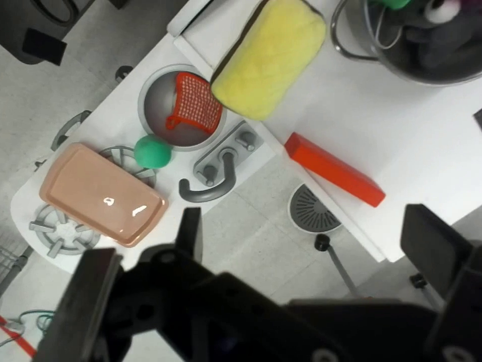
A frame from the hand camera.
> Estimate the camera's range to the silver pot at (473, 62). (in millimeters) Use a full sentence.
The silver pot at (473, 62) is at a depth of 247 millimeters.
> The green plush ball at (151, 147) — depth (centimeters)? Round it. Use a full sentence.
The green plush ball at (151, 147) sits 67 centimeters from the camera.
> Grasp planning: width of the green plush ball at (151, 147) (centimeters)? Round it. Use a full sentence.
To grasp the green plush ball at (151, 147), the gripper must open about 6 centimeters.
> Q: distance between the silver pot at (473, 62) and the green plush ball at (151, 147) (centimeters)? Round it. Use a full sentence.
From the silver pot at (473, 62) to the green plush ball at (151, 147) it is 52 centimeters.
